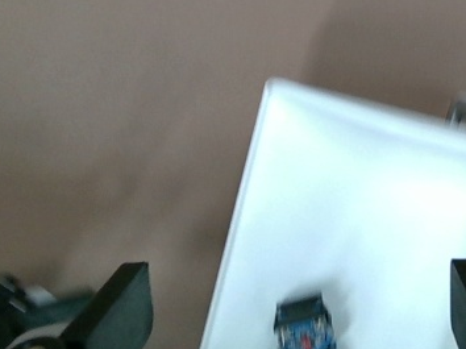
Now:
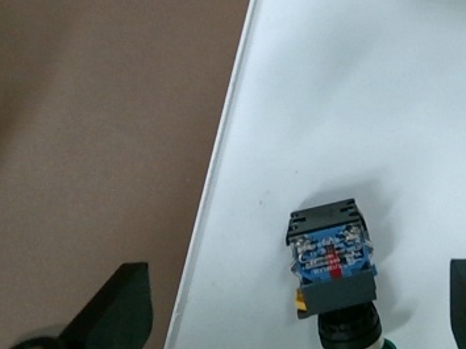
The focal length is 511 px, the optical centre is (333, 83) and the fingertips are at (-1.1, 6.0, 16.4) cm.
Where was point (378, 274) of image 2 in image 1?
[338, 348]
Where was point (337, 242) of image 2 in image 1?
[308, 333]
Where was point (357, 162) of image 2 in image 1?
[323, 267]
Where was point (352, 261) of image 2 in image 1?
[319, 345]
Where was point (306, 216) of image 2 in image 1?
[287, 309]
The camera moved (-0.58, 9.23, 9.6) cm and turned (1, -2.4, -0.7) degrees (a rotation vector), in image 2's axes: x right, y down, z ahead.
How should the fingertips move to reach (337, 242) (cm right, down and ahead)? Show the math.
In image 1: (308, 333)
Lens distortion: small
Without the rotation = (308, 333) rotated by (-1, 2.4, 0.7) degrees = (326, 344)
Parallax in y = 344 - 242 = 102 px
Pixels from centre = 344 - 83 = 261 px
Depth = (focal length × move down - pixels from centre × move ahead) / parallax = (511 × 9.23 - 261 × 9.6) / 102 = (4716.53 - 2505.6) / 102 = 2210.93 / 102 = 21.7 cm
Right of the camera = (x - centre x) × depth / focal length = (337 - 333) × 21.7 / 511 = 0.2 cm
Down from the camera = (y - centre y) × depth / focal length = (242 - 83) × 21.7 / 511 = 6.8 cm
From the fingertips = (right, down, depth) - fingertips = (0.2, 6.8, 21.7) - (-1.1, 6.0, 16.4) = (1.3, 0.8, 5.3) cm
Between the fingers? no
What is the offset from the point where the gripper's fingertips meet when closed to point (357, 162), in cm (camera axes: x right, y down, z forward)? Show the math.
In image 1: (323, 267)
Lens distortion: small
Without the rotation = (323, 267) rotated by (-1, 2.4, 0.7) degrees = (342, 277)
Parallax in y = 277 - 162 = 115 px
Pixels from centre = 277 - 83 = 194 px
Depth = (focal length × move down - pixels from centre × move ahead) / parallax = (511 × 9.23 - 194 × 9.6) / 115 = (4716.53 - 1862.4) / 115 = 2854.13 / 115 = 24.8 cm
Right of the camera = (x - centre x) × depth / focal length = (357 - 333) × 24.8 / 511 = 1.2 cm
Down from the camera = (y - centre y) × depth / focal length = (162 - 83) × 24.8 / 511 = 3.8 cm
From the fingertips = (right, down, depth) - fingertips = (1.2, 3.8, 24.8) - (-1.1, 6.0, 16.4) = (2.3, -2.2, 8.4) cm
Between the fingers? no
